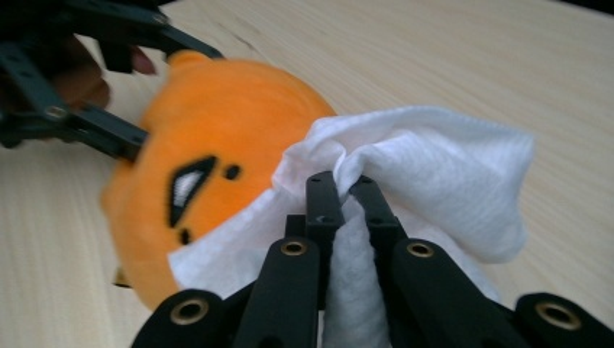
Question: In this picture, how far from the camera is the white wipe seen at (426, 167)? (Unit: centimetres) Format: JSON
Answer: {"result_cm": 9.8}

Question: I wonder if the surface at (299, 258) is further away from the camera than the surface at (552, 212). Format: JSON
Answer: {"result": false}

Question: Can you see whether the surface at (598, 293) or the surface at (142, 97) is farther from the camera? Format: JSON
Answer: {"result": "surface at (142, 97)"}

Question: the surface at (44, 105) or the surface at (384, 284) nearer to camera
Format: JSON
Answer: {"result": "surface at (384, 284)"}

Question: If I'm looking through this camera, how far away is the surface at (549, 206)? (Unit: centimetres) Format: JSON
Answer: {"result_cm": 19.9}

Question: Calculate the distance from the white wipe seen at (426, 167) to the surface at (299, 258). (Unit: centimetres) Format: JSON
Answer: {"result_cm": 5.5}

